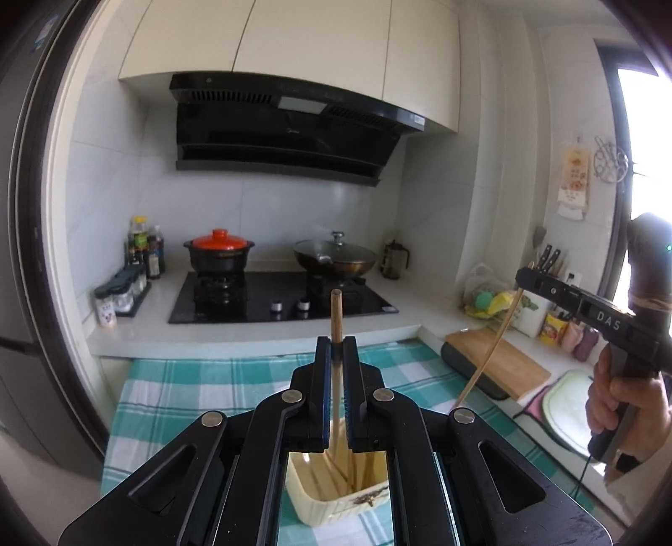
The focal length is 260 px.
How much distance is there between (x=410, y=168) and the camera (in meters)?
1.184

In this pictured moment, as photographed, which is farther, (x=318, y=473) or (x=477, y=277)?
(x=477, y=277)

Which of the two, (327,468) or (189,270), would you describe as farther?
(189,270)

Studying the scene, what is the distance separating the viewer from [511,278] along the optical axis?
2.884ft

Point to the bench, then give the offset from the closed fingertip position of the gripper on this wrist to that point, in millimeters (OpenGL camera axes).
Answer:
(168, 378), offset (-392, -204, -362)

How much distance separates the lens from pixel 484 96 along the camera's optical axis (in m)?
0.726

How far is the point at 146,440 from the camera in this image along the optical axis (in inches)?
12.57

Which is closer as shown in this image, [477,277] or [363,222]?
[477,277]

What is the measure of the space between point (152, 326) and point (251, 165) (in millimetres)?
691

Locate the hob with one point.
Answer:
[277, 294]

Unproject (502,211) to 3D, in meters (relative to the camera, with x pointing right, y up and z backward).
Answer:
(0.711, 0.281, -0.904)

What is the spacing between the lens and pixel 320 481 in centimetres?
30.5

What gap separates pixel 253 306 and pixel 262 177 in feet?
1.891

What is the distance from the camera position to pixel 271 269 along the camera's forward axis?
1156 mm

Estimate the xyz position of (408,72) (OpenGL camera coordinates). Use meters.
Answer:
(0.279, 0.762, -0.708)

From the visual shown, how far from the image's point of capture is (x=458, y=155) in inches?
35.19

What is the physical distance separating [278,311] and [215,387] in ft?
1.055

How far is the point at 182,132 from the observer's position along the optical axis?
70.3 centimetres

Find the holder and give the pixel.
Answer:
[328,508]

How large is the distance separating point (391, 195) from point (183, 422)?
129.2 cm
